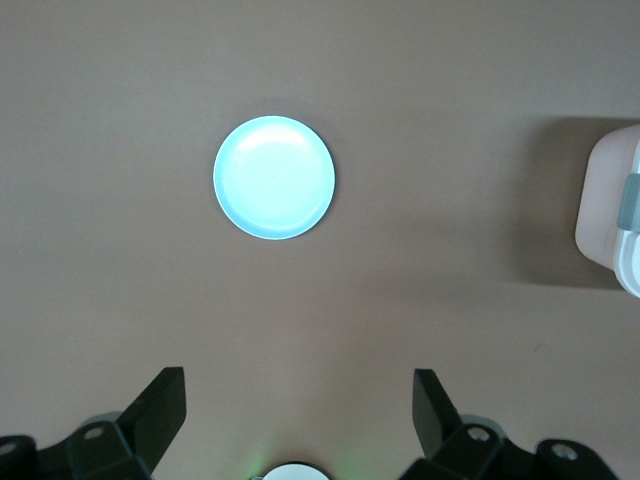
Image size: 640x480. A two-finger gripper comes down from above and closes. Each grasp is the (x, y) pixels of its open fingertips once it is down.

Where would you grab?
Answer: [[258, 112], [268, 151]]

